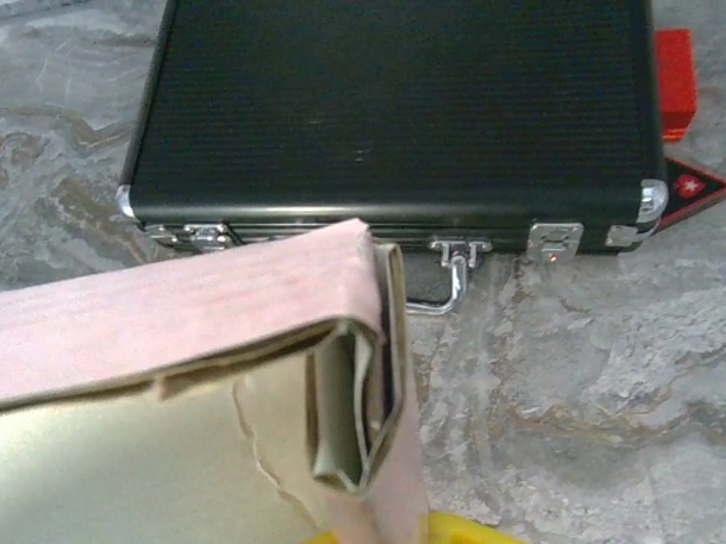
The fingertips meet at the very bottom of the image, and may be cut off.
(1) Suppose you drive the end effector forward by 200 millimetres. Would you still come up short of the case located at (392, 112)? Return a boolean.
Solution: True
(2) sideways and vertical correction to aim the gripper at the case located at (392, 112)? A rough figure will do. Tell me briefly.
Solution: 8 millimetres left and 56 millimetres up, roughly.
